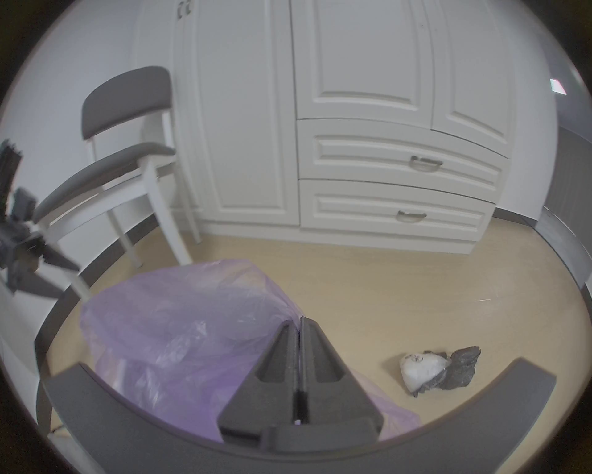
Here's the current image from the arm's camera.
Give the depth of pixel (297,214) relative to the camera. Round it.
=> 58cm.
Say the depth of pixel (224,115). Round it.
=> 42cm.
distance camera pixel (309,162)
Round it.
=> 47cm.
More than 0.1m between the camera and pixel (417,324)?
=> Yes.
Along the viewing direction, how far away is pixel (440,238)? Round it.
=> 50cm.
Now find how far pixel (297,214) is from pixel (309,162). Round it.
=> 19cm.
